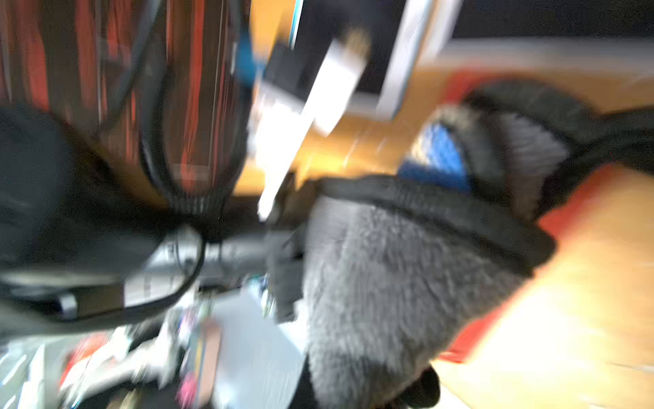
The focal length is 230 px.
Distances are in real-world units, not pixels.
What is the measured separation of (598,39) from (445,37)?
120 mm

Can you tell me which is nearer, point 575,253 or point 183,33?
point 575,253

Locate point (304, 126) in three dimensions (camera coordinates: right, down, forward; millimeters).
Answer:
(-14, -41, 132)

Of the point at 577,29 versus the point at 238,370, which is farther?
the point at 238,370

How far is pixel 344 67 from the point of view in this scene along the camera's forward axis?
0.117m

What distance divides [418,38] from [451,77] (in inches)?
2.51

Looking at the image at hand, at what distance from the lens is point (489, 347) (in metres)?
0.224

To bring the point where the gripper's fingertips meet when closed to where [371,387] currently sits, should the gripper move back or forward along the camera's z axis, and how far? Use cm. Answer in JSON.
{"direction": "back", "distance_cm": 3.3}

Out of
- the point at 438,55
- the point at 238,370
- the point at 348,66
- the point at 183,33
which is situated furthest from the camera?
the point at 238,370

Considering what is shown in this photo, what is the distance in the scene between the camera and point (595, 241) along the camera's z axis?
176mm

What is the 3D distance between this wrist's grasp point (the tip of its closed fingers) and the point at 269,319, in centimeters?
46.8

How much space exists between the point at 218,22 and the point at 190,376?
979 mm

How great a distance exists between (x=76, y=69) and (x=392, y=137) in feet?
2.049

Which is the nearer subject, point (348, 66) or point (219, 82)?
point (348, 66)

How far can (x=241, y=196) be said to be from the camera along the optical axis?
14.2 cm

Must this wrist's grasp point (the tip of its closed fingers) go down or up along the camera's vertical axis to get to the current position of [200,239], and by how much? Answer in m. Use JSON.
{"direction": "up", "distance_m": 0.031}

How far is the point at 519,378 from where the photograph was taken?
0.683 feet

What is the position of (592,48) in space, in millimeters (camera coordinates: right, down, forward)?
(203, -111, 175)

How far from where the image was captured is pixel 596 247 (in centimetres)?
17.6

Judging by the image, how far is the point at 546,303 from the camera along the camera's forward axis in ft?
0.641

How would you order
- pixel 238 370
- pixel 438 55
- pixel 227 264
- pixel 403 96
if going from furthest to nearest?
pixel 238 370 → pixel 403 96 → pixel 438 55 → pixel 227 264

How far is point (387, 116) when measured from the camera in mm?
300

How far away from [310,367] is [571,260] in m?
0.232

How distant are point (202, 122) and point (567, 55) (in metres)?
0.698

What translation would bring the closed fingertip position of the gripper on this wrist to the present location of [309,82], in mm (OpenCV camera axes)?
(-11, -111, 28)

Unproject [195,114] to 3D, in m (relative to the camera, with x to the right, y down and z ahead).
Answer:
(-0.353, -0.220, 0.606)

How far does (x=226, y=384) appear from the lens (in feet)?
2.183
